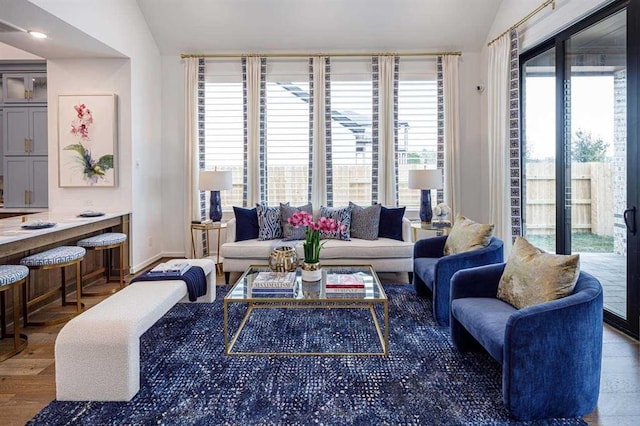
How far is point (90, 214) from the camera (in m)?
4.312
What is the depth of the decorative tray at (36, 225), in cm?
338.3
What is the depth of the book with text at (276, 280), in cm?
302.1
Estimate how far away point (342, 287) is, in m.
2.938
